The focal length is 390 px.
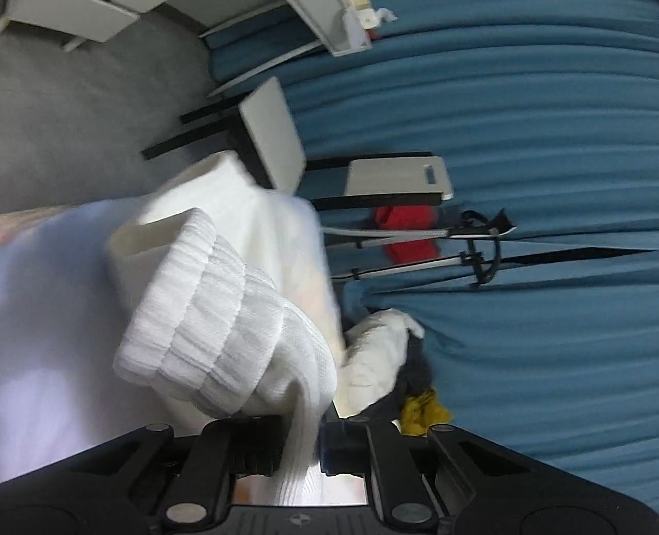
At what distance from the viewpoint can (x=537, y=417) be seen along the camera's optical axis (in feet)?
5.653

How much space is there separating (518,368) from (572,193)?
0.917m

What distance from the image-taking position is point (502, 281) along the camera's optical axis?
174.4 cm

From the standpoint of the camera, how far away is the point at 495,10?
1535mm

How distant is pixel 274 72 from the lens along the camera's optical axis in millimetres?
1736

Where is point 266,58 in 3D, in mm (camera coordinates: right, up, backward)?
(-291, 1052, -1708)

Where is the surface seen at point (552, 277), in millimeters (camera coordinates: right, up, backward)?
(1096, -17, -1668)

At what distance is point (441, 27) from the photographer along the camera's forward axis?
1.647 metres

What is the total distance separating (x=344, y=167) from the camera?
1704mm

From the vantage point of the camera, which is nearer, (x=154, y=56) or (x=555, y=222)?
(x=154, y=56)

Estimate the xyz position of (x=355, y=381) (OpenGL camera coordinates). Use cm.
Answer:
(9.7, -40.4, -133.3)

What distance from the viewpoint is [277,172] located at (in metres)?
1.296

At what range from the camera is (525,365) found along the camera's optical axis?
1.736 metres

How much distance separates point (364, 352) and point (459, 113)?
47.43 inches

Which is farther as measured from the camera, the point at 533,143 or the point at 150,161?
the point at 533,143

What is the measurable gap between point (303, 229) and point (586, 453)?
207.6 centimetres

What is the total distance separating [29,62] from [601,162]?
233.9cm

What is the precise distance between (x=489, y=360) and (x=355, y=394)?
0.852 meters

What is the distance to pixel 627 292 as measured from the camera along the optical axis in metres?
1.545

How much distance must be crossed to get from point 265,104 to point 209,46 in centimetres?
88.6

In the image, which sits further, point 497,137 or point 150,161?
point 497,137
